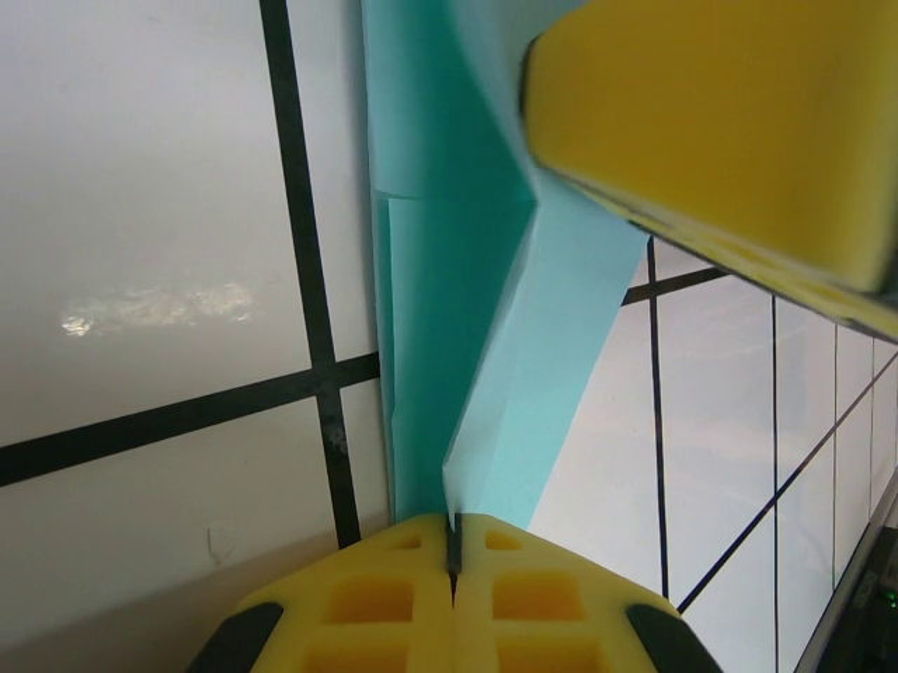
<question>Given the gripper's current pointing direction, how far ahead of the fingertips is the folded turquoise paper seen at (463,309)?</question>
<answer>Approximately 1.9 cm.</answer>
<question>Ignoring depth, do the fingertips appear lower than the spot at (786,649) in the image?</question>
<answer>No.</answer>
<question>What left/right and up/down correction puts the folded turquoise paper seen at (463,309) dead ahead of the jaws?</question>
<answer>Right 0.1 cm, then up 3.5 cm.</answer>
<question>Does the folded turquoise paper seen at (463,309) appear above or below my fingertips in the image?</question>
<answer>Above.</answer>
